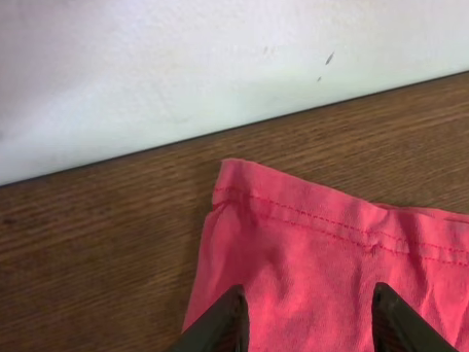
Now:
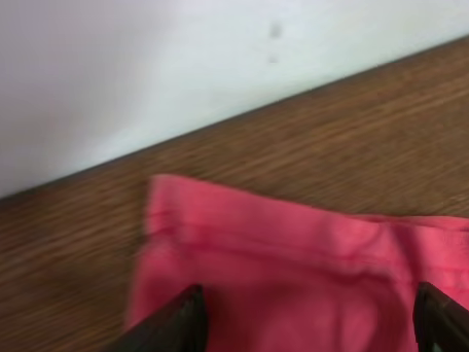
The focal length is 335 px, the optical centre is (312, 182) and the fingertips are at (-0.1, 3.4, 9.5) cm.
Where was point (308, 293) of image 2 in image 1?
[338, 256]
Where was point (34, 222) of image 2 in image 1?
[111, 188]
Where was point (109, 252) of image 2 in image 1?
[177, 216]
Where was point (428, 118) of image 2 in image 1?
[424, 135]
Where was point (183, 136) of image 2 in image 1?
[234, 129]
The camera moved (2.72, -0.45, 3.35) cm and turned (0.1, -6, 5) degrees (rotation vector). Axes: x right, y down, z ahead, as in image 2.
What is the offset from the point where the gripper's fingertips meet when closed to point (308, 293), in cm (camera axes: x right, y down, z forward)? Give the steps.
Same point in image 1: (338, 256)
Lens distortion: small
Without the rotation = (338, 256) rotated by (-0.1, 6, -5) degrees = (380, 254)
Shift in x = 380 − 308 = 72 px
Pixels from centre = 380 − 312 = 68 px
Depth = (focal length × move right − pixels from centre × move ahead) ÷ shift = (335 × 2.72 − 68 × 3.35) ÷ 72 = (911.2 − 227.8) ÷ 72 = 683.4 ÷ 72 = 9.5 cm
Right of the camera = (x − centre x) × depth ÷ focal length = (308 − 312) × 9.5 ÷ 335 = -0.1 cm
Down from the camera = (y − centre y) × depth ÷ focal length = (293 − 182) × 9.5 ÷ 335 = 3.1 cm
From the fingertips = (right, down, depth) − fingertips = (-0.1, 3.1, 9.5) − (-0.1, 3.4, 9.5) = (0.0, -0.3, 0.0) cm
Is that point where the fingertips would close? yes
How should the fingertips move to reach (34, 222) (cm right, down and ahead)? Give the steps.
Same point in image 1: (111, 188)
Lens distortion: small
Without the rotation = (111, 188) rotated by (-0.1, 6, -5) degrees = (157, 203)
Shift in x = 157 − 34 = 123 px
Pixels from centre = 157 − 312 = -155 px
Depth = (focal length × move right − pixels from centre × move ahead) ÷ shift = (335 × 2.72 − (-155) × 3.35) ÷ 123 = (911.2 − (-519.25)) ÷ 123 = 1430.45 ÷ 123 = 11.6 cm
Right of the camera ≈ -9.8 cm
Down from the camera ≈ 1.4 cm
From the fingertips = (right, down, depth) − fingertips = (-9.8, 1.4, 11.6) − (-0.1, 3.4, 9.5) = (-9.7, -2.0, 2.1) cm
Is that point where the fingertips would close? no
